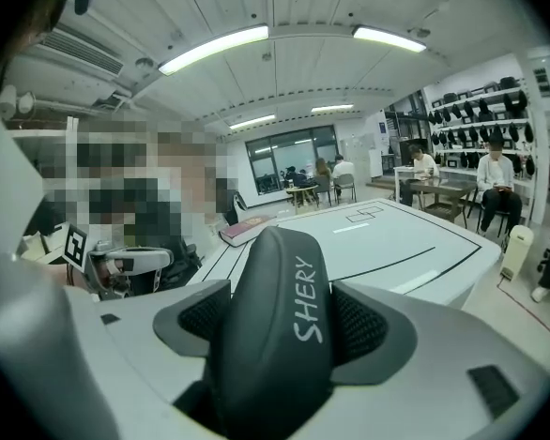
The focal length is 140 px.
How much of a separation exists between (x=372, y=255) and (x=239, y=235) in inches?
16.93

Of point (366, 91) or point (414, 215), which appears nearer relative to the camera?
point (414, 215)

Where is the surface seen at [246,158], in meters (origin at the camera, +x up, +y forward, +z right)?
(2.332, 5.012, -1.101)

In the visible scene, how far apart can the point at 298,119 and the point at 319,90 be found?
187.9cm

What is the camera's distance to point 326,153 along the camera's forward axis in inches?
188.27

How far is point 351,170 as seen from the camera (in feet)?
9.35

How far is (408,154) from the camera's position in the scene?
171.0 centimetres

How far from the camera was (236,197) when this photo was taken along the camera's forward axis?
3.18 metres

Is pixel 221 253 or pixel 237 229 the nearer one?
pixel 221 253

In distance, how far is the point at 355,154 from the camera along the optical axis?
4.40 m

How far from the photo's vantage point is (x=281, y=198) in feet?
17.77

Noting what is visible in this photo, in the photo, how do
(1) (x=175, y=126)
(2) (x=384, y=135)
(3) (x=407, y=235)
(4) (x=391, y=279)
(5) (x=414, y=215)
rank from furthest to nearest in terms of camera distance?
(2) (x=384, y=135) > (1) (x=175, y=126) > (5) (x=414, y=215) > (3) (x=407, y=235) > (4) (x=391, y=279)

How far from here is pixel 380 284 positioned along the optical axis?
0.699 feet

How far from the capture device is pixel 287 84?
228.2cm

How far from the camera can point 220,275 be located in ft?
1.22

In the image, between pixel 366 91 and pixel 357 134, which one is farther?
pixel 357 134

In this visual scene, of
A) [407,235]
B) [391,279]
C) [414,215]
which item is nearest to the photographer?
[391,279]

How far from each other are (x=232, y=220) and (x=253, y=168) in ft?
8.88

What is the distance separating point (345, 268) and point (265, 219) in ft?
1.34

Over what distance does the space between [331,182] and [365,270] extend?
3612 millimetres

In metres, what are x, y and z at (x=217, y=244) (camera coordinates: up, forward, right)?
(-0.513, 2.827, -1.197)

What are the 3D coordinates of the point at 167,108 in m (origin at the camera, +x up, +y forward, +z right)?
(2.154, 1.932, -2.164)

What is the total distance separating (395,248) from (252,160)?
542.2 cm
